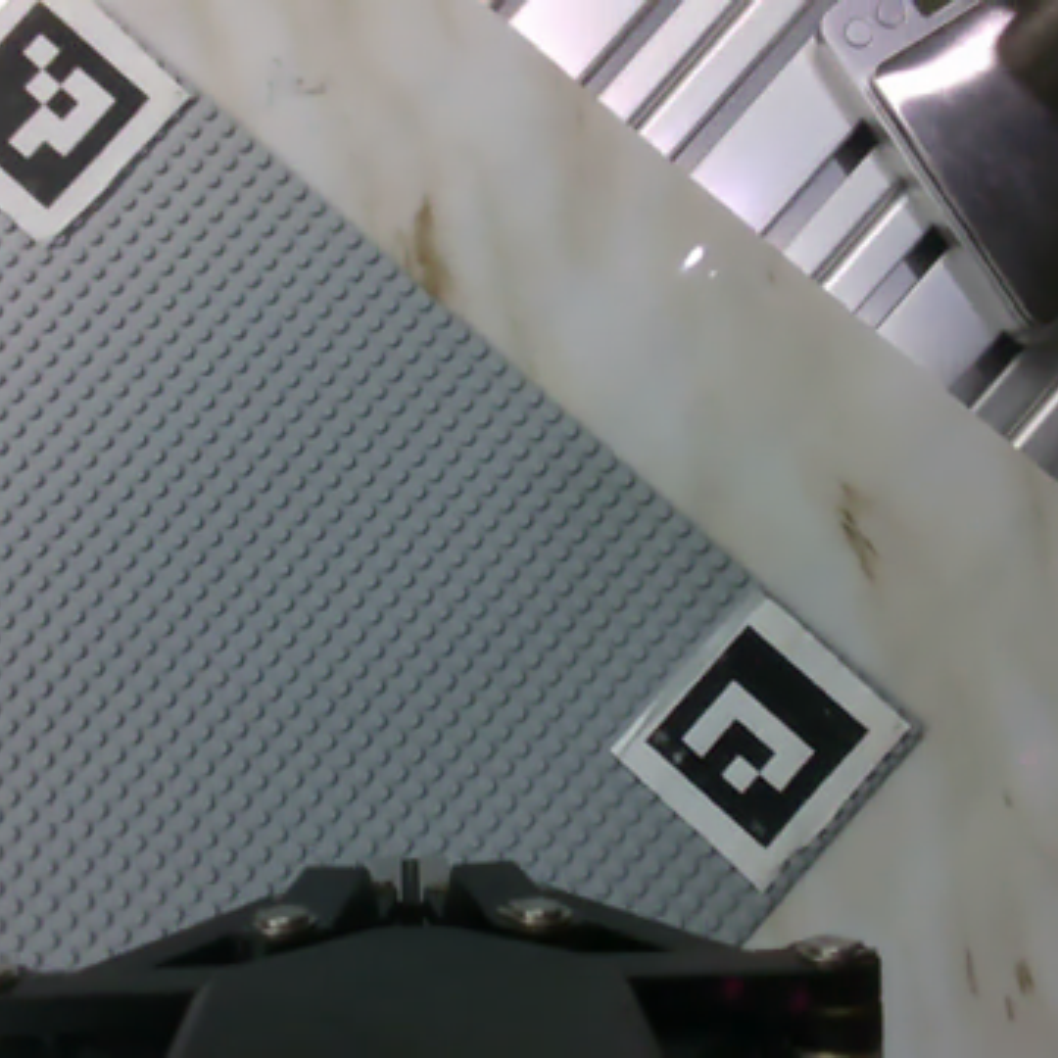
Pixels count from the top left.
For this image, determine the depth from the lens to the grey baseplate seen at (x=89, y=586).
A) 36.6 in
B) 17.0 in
B)
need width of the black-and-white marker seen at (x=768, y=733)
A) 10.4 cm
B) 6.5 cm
B)
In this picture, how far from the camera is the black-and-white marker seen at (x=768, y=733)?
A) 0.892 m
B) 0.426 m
B)
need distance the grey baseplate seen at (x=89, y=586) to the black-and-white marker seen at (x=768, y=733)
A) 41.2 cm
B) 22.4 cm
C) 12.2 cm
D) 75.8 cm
B)
